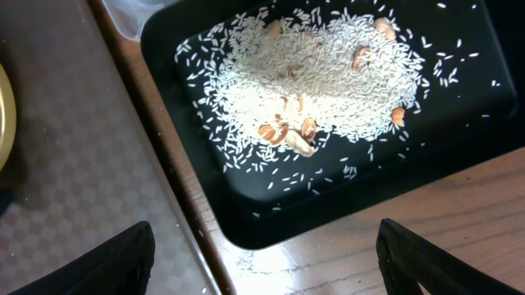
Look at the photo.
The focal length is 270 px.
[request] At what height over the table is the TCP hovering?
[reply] About 13.7 centimeters.
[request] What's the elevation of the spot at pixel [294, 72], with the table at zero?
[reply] About 0.0 centimeters.
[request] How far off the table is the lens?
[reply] About 22.6 centimeters.
